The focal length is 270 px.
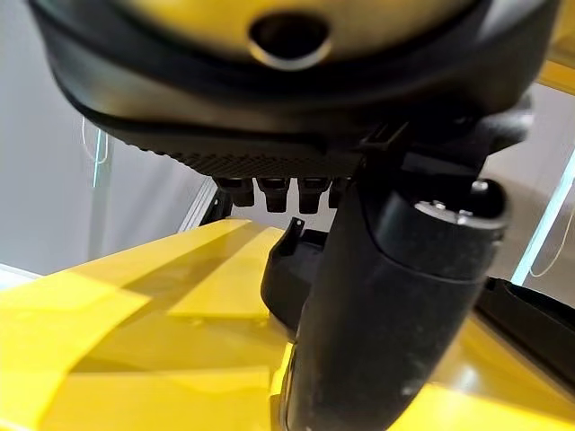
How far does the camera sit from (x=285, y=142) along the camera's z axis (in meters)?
0.058

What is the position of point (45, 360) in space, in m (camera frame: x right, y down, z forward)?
(-0.103, 0.055, 0.109)

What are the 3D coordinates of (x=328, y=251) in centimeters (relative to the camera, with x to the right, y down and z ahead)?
(0.8, 0.7, 7.2)

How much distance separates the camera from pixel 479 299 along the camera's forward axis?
0.792 ft

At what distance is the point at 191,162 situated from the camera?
7.5cm

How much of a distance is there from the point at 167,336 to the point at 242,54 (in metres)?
0.174

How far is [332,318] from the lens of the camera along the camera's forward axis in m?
0.071

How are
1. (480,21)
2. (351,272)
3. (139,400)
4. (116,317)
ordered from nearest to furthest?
(480,21)
(351,272)
(139,400)
(116,317)

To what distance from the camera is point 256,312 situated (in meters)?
0.175

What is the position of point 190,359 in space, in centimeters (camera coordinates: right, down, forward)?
(-5.1, 6.3, 12.9)

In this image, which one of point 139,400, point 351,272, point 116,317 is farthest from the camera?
point 116,317

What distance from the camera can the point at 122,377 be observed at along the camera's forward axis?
10.9 centimetres

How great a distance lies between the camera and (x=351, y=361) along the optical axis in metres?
0.069

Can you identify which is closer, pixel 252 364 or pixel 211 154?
pixel 211 154

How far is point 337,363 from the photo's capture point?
7.2cm

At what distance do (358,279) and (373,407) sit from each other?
0.127 ft

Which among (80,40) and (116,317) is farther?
(116,317)

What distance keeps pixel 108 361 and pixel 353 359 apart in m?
0.108

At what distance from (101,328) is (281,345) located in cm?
9.0

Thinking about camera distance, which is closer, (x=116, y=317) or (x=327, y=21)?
(x=327, y=21)

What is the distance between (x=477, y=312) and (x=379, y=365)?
0.733 ft

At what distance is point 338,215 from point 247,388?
91mm

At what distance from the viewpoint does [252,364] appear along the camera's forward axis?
5.21 inches
